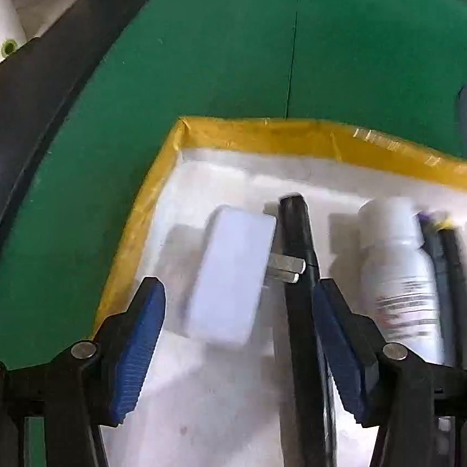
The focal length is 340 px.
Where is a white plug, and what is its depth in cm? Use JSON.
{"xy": [233, 274], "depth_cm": 11.0}
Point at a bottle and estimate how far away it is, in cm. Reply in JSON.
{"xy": [400, 274], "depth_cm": 12.9}
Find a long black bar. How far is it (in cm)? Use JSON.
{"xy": [301, 312], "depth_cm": 12.6}
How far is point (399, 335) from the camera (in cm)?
11.8
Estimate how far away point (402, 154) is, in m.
0.143
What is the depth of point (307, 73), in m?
0.227
